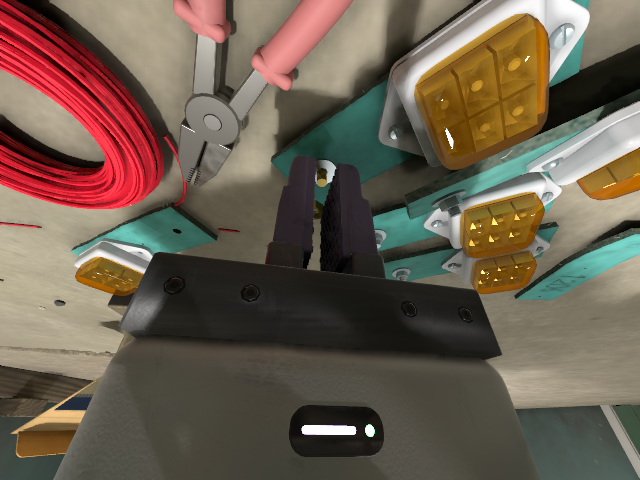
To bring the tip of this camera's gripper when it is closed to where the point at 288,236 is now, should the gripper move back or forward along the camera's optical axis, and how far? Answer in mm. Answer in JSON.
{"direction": "back", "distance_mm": 46}

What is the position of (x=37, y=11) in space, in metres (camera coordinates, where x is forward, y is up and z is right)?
(0.102, 0.094, -0.116)

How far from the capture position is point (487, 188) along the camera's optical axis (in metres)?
0.149

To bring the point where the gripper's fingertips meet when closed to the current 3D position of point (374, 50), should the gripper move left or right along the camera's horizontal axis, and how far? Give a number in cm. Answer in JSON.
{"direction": "right", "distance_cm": 2.5}

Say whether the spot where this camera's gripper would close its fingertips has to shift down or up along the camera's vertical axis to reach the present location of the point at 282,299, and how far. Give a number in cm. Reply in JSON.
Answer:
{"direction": "down", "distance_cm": 4.1}

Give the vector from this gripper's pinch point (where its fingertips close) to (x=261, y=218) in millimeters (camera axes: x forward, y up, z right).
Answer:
(74, -8, -47)

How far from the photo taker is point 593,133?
0.098 meters

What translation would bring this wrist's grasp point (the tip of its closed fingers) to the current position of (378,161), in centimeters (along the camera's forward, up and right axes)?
(2.0, 2.1, 3.6)

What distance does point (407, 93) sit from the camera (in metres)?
0.105

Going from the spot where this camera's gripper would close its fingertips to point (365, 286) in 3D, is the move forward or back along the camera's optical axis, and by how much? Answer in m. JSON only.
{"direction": "back", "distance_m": 0.059}

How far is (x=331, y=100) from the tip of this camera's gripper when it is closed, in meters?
0.046

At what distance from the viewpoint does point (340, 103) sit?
12.9 centimetres

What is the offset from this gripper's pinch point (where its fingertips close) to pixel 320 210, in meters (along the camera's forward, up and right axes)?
(0.006, -0.010, 0.001)

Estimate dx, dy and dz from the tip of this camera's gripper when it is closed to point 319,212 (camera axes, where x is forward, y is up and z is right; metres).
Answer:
(0.008, -0.011, 0.000)

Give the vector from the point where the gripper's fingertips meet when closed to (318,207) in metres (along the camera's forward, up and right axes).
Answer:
(0.006, -0.008, 0.000)

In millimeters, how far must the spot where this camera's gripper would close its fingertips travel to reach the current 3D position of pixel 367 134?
41

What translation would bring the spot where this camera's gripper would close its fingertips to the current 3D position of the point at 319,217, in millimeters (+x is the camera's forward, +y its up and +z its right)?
(11, -13, 0)
